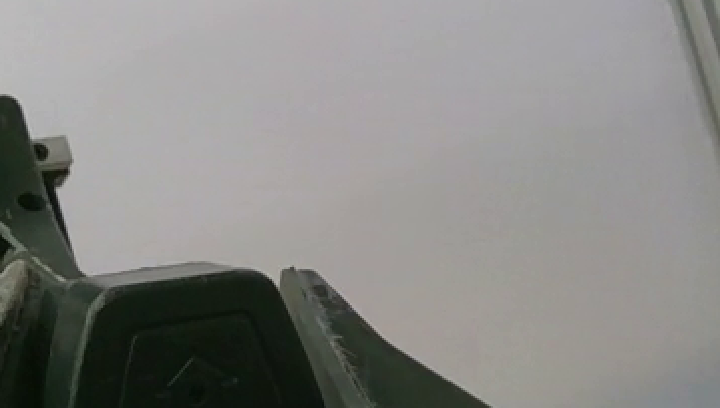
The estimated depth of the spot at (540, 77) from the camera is 78.3 centimeters.
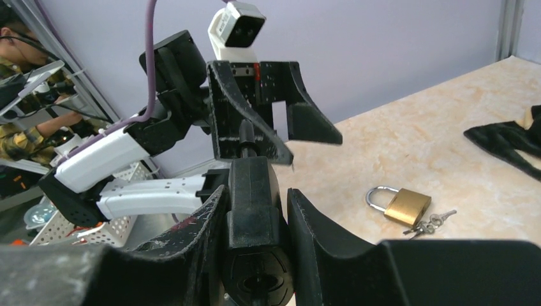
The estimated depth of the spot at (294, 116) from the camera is 33.4 centimeters.
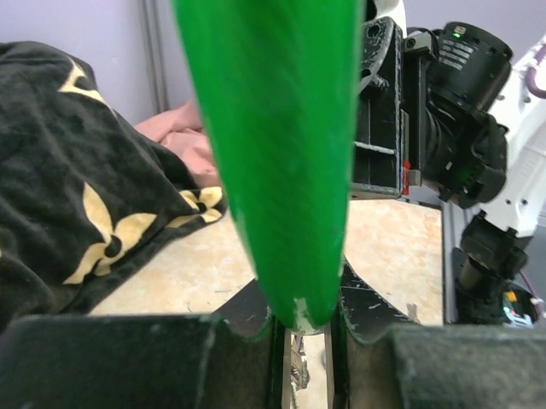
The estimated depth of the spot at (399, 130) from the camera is 19.7 centimeters.
